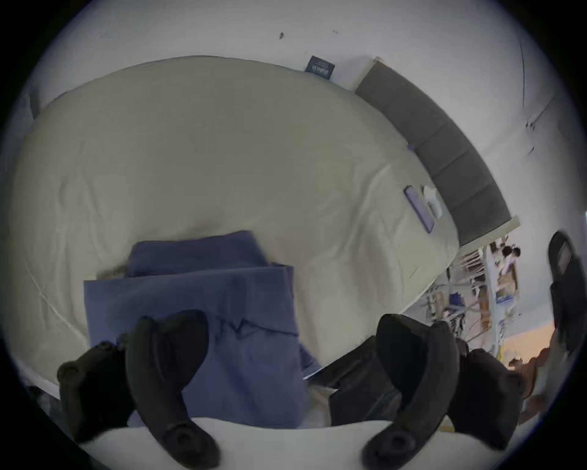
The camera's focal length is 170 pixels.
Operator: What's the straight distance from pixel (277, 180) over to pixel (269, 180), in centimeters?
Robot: about 1.3 centimeters
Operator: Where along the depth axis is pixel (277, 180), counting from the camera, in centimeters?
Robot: about 25.8 centimeters
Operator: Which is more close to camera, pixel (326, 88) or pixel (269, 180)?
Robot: pixel (269, 180)
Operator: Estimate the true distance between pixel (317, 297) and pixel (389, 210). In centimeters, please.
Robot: about 28.8 centimeters
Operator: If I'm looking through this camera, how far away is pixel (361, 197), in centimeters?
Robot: about 33.6 centimeters
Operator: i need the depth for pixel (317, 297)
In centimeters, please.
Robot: about 21.8 centimeters
